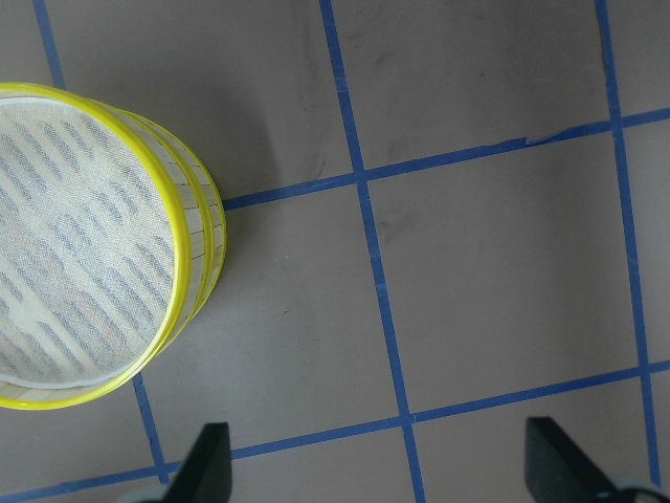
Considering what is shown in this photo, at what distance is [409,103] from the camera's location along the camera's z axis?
42.6 cm

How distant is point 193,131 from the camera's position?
426mm

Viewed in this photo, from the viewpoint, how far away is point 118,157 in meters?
0.342

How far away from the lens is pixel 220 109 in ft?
1.390

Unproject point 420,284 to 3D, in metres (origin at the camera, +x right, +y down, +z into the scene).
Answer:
(0.073, 0.034, 0.450)

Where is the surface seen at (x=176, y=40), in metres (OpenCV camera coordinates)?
(-0.142, -0.178, 0.415)

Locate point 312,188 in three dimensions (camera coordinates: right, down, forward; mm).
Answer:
(-26, -54, 435)

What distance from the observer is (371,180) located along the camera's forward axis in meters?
0.435

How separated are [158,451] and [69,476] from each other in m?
0.093

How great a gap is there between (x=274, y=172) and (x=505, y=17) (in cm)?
24.1

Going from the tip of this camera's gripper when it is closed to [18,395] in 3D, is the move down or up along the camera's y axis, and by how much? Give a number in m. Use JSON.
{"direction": "down", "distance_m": 0.043}

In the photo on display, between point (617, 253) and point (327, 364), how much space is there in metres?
0.291

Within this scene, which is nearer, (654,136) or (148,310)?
(148,310)

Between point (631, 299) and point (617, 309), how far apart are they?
0.055 feet

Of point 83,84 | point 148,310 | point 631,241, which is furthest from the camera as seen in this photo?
point 631,241

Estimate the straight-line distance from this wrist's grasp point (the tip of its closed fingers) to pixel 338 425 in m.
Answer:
0.329

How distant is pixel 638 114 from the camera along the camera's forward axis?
43.2 cm

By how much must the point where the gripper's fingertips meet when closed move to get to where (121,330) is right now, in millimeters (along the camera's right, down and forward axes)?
(-174, 1, 200)

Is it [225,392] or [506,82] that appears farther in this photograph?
[225,392]

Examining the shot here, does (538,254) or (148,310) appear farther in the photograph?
(538,254)

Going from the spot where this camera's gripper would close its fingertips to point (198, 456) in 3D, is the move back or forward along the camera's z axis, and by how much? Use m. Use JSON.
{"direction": "back", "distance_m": 0.037}

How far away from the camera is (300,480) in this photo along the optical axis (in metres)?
0.476

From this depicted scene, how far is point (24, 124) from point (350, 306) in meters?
0.294

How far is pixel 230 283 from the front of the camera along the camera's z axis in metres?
0.446

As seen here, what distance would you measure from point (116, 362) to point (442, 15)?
1.268 feet

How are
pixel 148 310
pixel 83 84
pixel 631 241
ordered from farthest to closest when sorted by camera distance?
pixel 631 241 → pixel 83 84 → pixel 148 310

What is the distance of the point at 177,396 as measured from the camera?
46.1 cm
